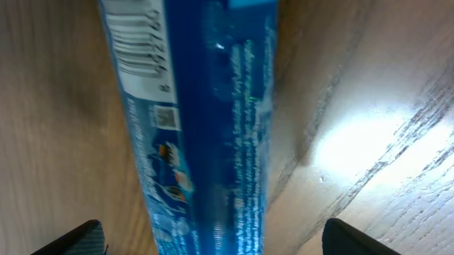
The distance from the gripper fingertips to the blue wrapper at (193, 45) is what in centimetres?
7.0 cm
